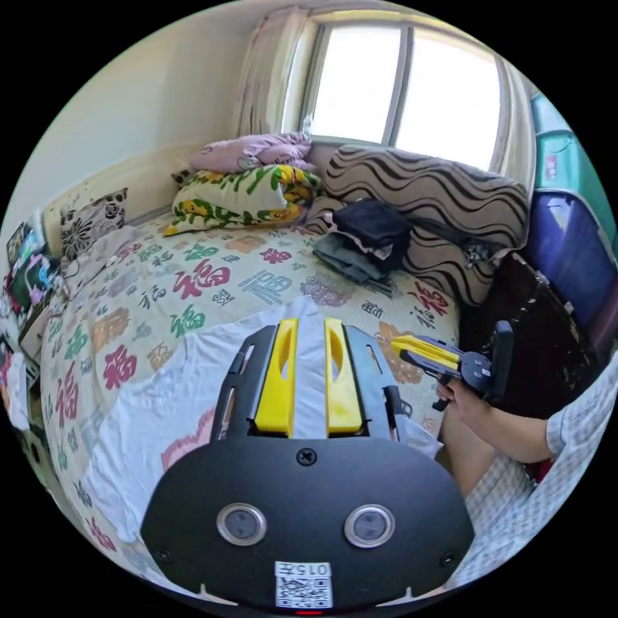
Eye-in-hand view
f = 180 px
Q1. Report the depth value at the point at (194, 233). In centimetres, please. Tell me briefly.
A1. The point at (194, 233) is at a depth of 105.1 cm.

Q2. Report the depth value at the point at (320, 167). In centimetres, please. Tell me briefly.
A2. The point at (320, 167) is at a depth of 116.5 cm.

Q3. Report the depth value at the point at (234, 194). In centimetres, please. Tell me briefly.
A3. The point at (234, 194) is at a depth of 97.9 cm.

